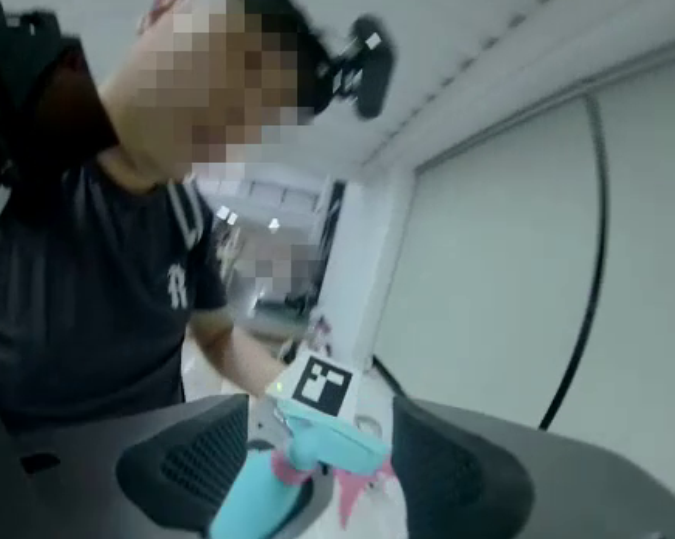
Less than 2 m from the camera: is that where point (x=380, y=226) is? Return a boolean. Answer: False
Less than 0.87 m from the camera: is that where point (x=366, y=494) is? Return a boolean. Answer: True
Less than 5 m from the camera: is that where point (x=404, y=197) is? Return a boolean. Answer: True
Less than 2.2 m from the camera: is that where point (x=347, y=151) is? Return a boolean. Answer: False
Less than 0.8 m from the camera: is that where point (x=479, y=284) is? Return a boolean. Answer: False
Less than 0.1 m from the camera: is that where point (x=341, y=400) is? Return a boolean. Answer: False
